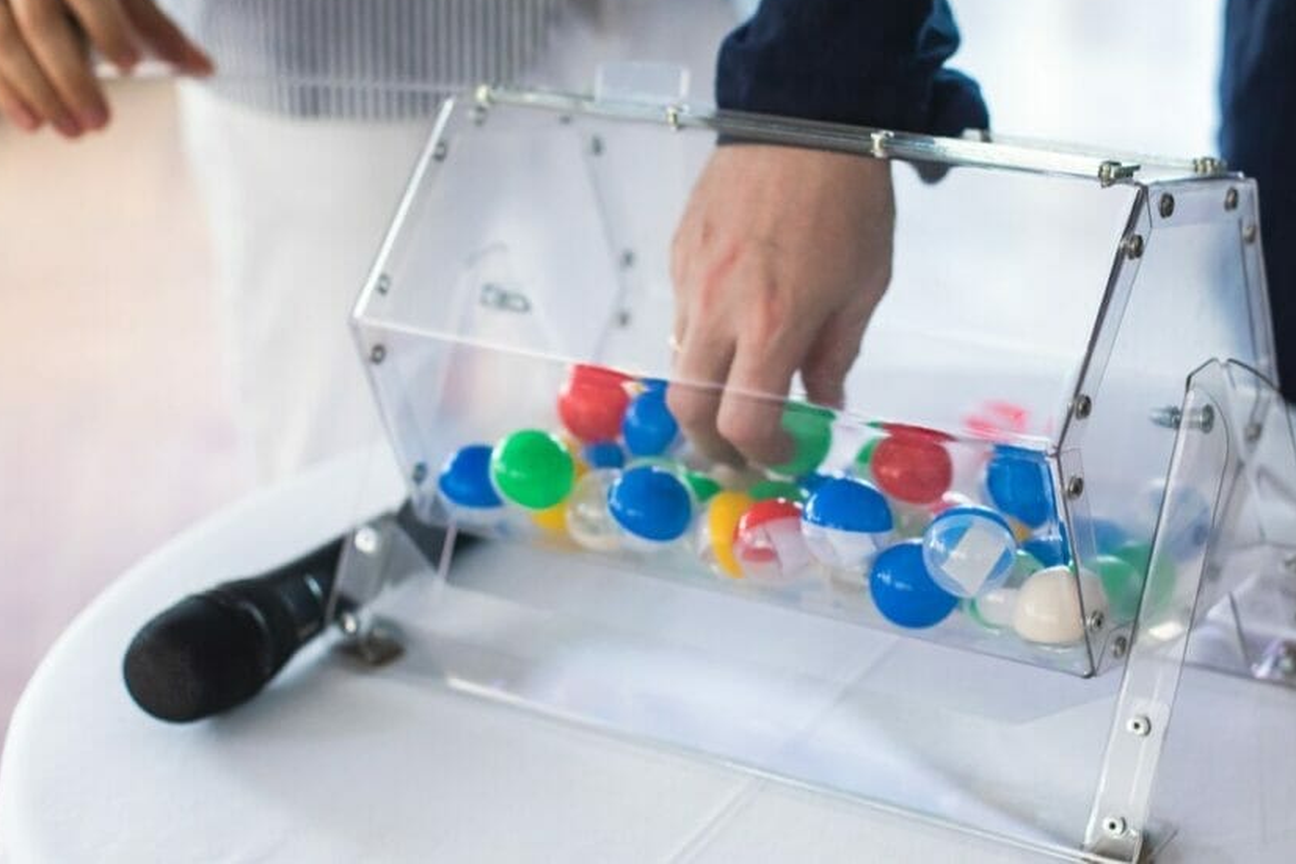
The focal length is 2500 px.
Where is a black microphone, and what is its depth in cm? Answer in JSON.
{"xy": [243, 631], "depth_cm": 112.8}
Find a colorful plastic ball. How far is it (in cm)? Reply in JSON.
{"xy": [1055, 607], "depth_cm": 108.3}
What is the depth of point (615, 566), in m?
1.221
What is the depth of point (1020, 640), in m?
1.106
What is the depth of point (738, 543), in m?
1.154
